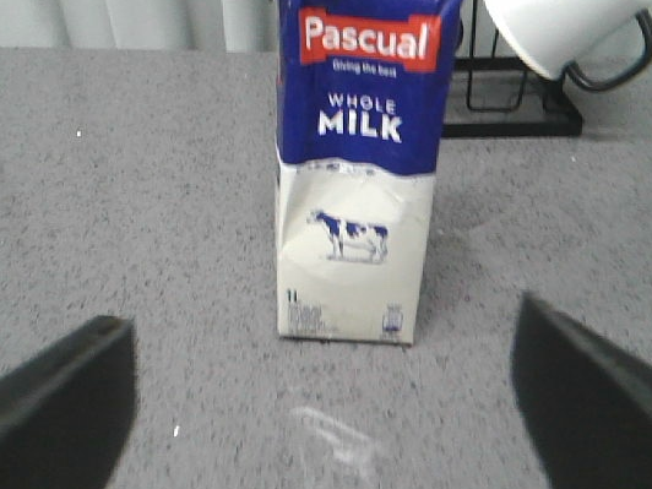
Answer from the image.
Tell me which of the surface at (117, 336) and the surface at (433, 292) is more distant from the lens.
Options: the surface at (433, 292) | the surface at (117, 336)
the surface at (433, 292)
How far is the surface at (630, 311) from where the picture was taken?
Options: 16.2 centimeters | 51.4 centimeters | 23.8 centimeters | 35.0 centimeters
35.0 centimeters
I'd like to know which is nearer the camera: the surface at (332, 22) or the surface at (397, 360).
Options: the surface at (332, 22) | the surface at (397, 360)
the surface at (332, 22)
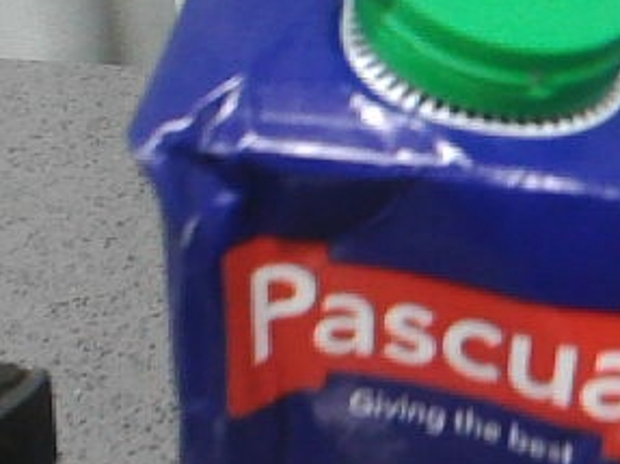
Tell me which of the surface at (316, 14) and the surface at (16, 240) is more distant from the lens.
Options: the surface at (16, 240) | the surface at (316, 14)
the surface at (16, 240)
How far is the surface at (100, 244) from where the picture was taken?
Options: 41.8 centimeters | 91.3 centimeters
41.8 centimeters
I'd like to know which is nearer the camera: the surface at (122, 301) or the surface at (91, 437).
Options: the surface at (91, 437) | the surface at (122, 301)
the surface at (91, 437)
